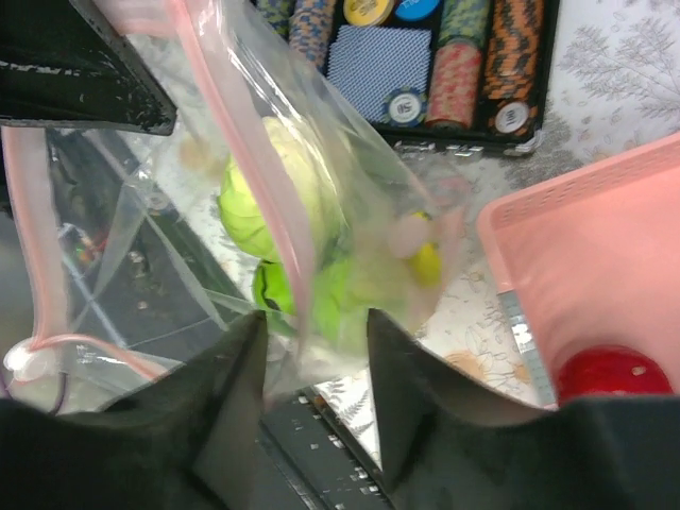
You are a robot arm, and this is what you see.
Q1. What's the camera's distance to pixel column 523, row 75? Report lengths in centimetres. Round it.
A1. Roughly 39 cm from the viewpoint.

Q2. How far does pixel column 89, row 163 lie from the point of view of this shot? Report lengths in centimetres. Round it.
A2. I'd estimate 49 cm.

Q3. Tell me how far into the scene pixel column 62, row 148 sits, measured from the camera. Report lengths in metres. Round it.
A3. That's 0.47 m.

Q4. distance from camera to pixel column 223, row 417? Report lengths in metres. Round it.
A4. Approximately 0.08 m.

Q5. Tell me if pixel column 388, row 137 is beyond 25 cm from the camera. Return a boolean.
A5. true

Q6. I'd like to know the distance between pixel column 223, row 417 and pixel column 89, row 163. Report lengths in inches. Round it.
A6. Around 20 in.

